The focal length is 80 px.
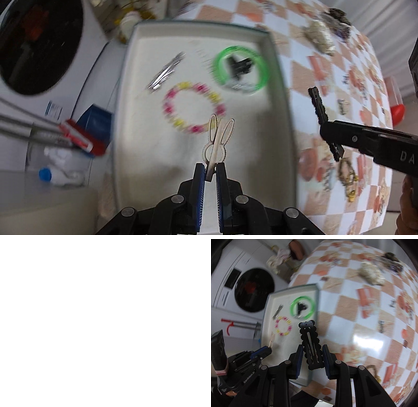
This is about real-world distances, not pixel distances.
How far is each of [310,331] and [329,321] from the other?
0.334 feet

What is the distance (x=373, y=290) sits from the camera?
0.561 ft

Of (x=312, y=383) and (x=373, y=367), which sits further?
(x=312, y=383)

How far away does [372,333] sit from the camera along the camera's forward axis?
16.4 cm

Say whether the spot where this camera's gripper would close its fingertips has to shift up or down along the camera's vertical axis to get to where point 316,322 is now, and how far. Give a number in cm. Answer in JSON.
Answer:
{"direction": "up", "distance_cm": 5.0}

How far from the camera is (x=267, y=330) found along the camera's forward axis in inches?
11.34

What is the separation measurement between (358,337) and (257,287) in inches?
36.56

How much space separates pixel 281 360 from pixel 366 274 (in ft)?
1.315

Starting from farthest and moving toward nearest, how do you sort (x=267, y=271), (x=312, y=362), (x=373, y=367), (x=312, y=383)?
1. (x=267, y=271)
2. (x=312, y=383)
3. (x=373, y=367)
4. (x=312, y=362)

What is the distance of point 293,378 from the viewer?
0.211ft

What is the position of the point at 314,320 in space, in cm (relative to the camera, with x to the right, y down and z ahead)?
(0.6, -1.9, 22.3)

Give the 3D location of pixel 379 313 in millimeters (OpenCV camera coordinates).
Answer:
(189, -40, 160)

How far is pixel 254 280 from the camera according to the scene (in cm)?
53.0

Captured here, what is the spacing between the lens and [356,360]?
0.560ft

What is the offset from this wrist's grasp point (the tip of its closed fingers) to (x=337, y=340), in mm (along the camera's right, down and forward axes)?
(64, -1, 69)

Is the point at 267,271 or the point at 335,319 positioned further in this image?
the point at 267,271

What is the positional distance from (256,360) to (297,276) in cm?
32.8

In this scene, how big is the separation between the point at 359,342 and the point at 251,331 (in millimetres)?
1024

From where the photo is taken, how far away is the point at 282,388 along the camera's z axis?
43mm

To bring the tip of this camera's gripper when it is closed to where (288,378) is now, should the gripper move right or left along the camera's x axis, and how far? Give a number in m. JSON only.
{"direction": "left", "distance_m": 0.024}

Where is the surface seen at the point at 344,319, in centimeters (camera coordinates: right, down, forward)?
(8.5, -2.2, 19.9)

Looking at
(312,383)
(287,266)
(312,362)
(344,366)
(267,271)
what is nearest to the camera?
(344,366)

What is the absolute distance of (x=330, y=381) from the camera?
18.5cm

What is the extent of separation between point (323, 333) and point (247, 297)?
0.820 metres

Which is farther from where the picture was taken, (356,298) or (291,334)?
(291,334)

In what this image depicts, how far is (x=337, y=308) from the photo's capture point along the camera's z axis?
0.688ft

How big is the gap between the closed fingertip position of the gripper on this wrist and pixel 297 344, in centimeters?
11.2
